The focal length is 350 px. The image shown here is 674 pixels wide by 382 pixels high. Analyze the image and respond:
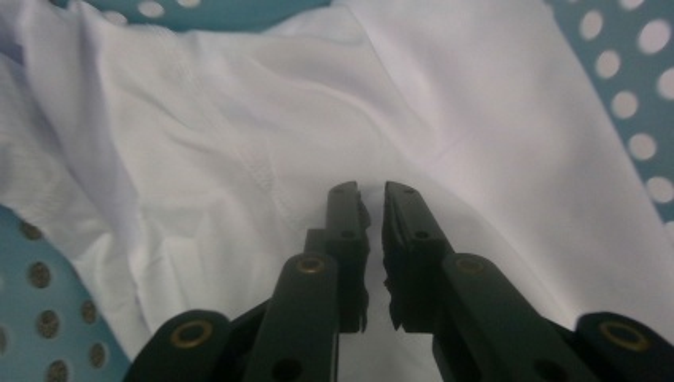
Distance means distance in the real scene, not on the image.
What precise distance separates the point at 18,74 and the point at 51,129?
0.82 inches

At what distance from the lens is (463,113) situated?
0.460ft

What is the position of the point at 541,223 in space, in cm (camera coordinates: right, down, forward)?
(8.3, 1.3, 13.9)

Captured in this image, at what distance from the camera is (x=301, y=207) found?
132 mm

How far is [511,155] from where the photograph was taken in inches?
5.49

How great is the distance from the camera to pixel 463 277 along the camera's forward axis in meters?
0.067

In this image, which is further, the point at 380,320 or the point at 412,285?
the point at 380,320

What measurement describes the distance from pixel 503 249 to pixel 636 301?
0.184ft

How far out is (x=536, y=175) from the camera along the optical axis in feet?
0.461

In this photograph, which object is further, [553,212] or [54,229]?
[553,212]

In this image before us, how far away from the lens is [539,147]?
14.1 centimetres

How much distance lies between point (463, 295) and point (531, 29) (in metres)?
0.134

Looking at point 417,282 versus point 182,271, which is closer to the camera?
point 417,282

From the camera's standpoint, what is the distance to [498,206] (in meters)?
0.139

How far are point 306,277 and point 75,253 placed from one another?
0.099 m

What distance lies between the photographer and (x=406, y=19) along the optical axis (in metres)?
0.148

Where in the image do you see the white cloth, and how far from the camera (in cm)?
(239, 159), 13.7 cm

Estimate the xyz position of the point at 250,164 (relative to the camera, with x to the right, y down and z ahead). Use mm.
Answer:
(-34, -10, 136)
